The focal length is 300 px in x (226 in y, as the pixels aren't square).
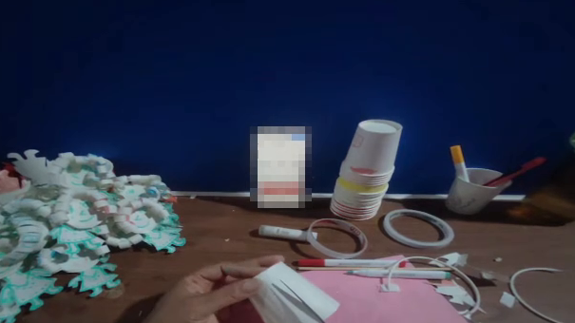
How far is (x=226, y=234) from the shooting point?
0.41m

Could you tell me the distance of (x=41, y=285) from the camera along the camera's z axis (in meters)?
0.29

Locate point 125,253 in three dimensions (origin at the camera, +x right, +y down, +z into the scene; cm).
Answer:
(-21.9, 16.2, 37.2)

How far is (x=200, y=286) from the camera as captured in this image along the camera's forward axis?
0.812 ft

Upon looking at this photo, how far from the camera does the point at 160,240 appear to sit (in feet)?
1.27

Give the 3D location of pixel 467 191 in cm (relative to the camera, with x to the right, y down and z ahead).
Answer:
(26.5, 6.0, 46.6)

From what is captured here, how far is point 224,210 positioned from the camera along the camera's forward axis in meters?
0.47

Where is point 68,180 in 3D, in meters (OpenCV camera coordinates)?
(-0.289, 0.032, 0.385)

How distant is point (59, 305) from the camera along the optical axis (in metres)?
0.29

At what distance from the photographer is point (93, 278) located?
1.056 feet

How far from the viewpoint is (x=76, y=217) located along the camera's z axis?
13.73 inches

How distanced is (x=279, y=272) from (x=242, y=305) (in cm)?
8.5

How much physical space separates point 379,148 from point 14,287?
471 millimetres

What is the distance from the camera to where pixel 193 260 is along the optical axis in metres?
0.36

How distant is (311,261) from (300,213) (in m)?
0.13
